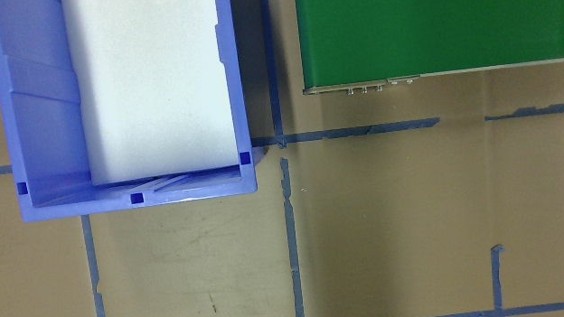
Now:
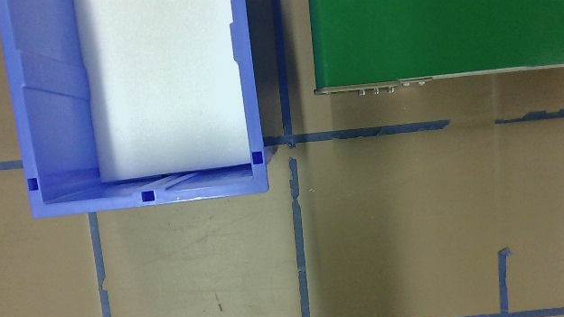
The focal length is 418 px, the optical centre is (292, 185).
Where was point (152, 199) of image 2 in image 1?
[141, 201]
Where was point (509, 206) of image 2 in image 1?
[501, 202]
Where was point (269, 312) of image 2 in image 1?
[264, 313]
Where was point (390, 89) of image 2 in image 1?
[379, 88]
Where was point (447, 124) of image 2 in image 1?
[438, 121]
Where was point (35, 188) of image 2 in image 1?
[25, 192]
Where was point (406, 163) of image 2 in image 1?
[397, 162]
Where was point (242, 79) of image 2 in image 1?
[229, 80]
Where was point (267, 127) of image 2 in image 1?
[258, 128]
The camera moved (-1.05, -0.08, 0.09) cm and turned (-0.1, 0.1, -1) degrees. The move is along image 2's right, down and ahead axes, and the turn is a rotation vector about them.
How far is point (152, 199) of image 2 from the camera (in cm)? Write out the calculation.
Match in image 1: (141, 201)
Lens distortion: small
With the camera's turn undone = (141, 201) rotated by (0.1, -0.1, 1) degrees = (140, 198)
Disparity in x = 140 − 152 = -12 px
Pixels from centre = 140 − 292 = -152 px
Depth = (focal length × move right − pixels from centre × move ahead) / disparity = (418 × (-1.05) − (-152) × 0.09) / (-12) = (-438.9 − (-13.68)) / (-12) = -425.22 / (-12) = 35.4 cm
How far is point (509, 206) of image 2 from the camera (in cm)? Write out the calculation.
Match in image 1: (501, 202)
Lens distortion: small
With the camera's turn undone = (501, 202) rotated by (0.1, -0.1, 1) degrees = (500, 205)
Disparity in x = 500 − 509 = -9 px, too small to triangulate
Estimated depth ≈ 47.6 cm
